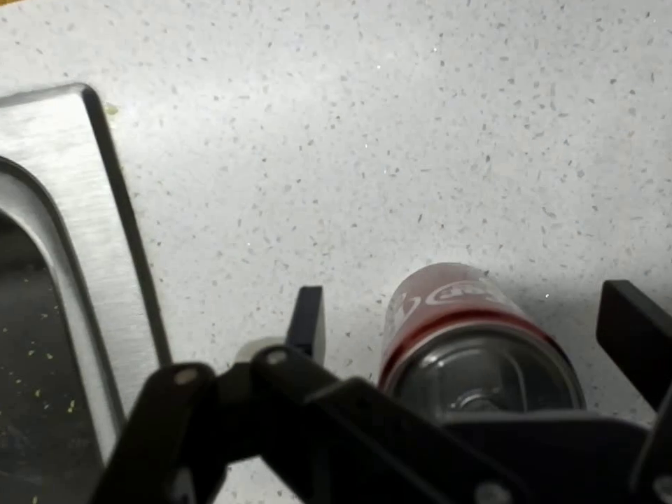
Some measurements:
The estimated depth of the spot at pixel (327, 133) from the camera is 24 centimetres.
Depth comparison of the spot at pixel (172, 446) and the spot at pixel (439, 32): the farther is the spot at pixel (439, 32).
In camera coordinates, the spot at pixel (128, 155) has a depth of 25 centimetres.
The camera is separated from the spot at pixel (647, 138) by 22 centimetres.
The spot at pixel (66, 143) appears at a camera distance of 24 centimetres.
